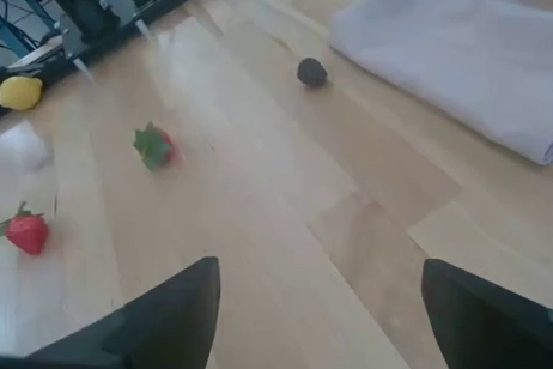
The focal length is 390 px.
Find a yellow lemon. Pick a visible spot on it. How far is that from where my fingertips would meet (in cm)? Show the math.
Where the fingertips would meet: at (327, 282), depth: about 10.9 cm
Yellow lemon: at (19, 89), depth: about 53.9 cm
Ahead = object depth - fingertip depth = 53.9 - 10.9 = 43.0 cm
Right of the fingertips: about -38.9 cm
Down from the fingertips: about -19.6 cm
Total distance = sqrt(ahead^2 + right^2 + down^2) = sqrt(43.0^2 + (-38.9)^2 + (-19.6)^2) = 61.2 cm
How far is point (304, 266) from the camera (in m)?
0.253
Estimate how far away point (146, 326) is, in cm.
6.6
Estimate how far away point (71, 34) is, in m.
0.594
